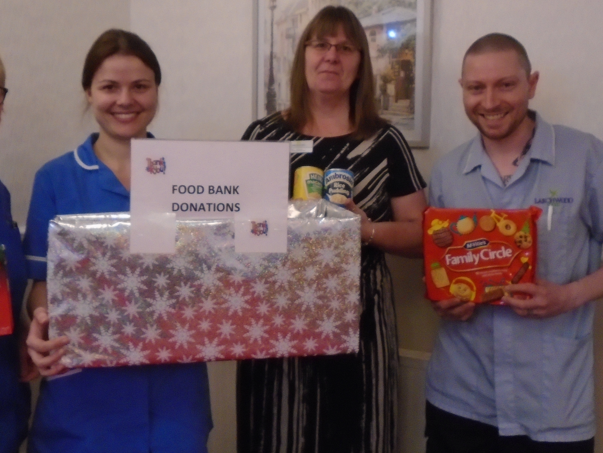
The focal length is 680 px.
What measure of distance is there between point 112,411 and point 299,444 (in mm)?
659

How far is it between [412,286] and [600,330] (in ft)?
1.94

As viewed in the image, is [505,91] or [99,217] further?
[505,91]

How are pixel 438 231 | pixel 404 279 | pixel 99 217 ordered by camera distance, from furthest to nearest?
pixel 404 279, pixel 438 231, pixel 99 217

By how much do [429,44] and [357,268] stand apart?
1.24 meters

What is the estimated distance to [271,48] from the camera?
8.41ft

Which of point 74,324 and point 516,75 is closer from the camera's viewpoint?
point 74,324

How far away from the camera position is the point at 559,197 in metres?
1.71

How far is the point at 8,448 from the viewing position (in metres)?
1.40

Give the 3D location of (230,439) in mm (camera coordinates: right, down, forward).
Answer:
(-270, 801, 2624)

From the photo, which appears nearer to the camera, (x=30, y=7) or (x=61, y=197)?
(x=61, y=197)

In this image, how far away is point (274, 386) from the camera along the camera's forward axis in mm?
1847

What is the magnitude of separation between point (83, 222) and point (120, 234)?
70 millimetres

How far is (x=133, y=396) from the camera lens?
1350 mm

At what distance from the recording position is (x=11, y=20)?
2.38 meters

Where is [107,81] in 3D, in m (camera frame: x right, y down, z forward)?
(-0.41, -0.31, 1.40)

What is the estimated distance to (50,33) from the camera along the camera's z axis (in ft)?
8.37

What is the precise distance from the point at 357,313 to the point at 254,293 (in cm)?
20

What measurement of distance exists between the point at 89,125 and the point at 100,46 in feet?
4.53

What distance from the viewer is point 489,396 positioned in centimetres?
175

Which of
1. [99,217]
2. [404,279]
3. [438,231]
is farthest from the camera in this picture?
[404,279]

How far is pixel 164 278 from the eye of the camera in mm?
1222

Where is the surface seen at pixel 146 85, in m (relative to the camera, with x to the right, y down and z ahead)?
(-0.33, -0.30, 1.43)
